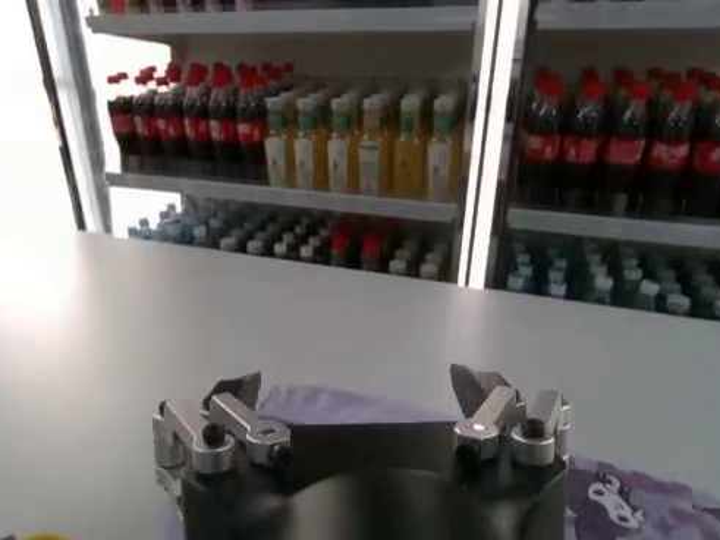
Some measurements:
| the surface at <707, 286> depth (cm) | 100 |
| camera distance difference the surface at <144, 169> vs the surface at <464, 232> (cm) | 31 |
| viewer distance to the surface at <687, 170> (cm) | 87 |
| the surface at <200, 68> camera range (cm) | 121 |
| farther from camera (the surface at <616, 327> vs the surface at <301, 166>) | surface at <301, 166> |
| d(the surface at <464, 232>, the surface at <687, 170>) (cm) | 41 |
